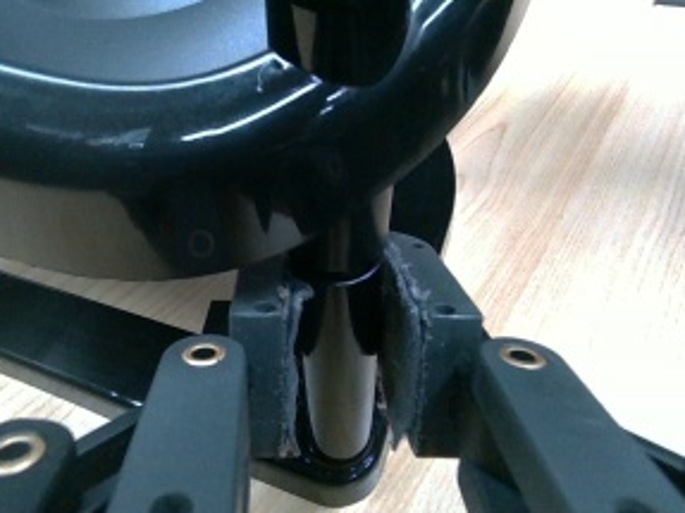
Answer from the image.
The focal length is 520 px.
How far off is the slim black post near (x=344, y=354) from whoever took this picture (m)? Round it. Number only.
0.09

If you stretched a string from the slim black post near (x=344, y=354) straight to point (x=266, y=251), how long would it be (m)? Round it. Number only.
0.03

Which is the more distant of point (x=597, y=225) and point (x=278, y=184)?
point (x=597, y=225)

